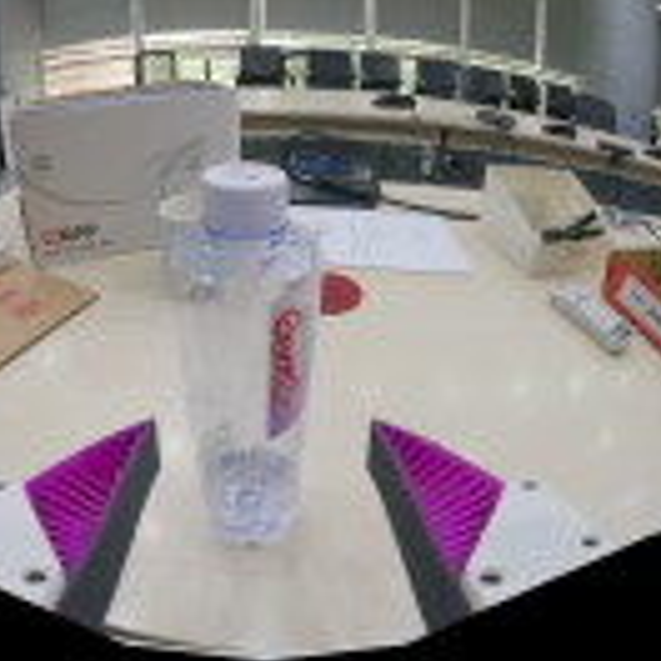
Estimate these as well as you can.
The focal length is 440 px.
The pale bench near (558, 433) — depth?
about 363mm

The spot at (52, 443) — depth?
about 300mm

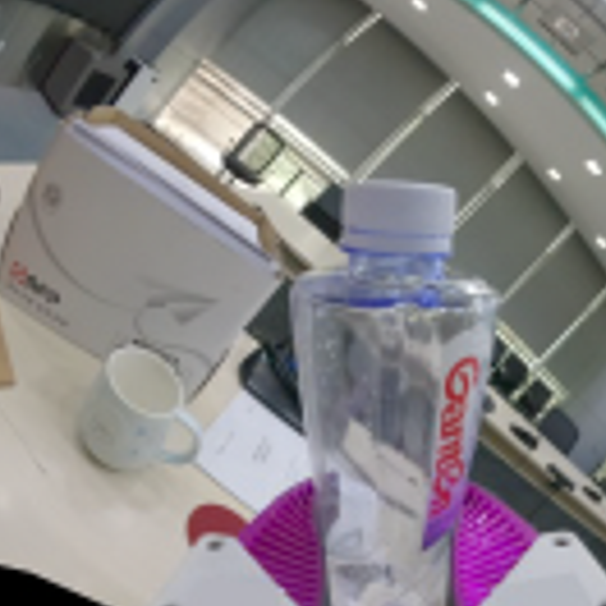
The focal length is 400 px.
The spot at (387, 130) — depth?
about 4601mm

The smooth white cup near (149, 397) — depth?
about 379mm

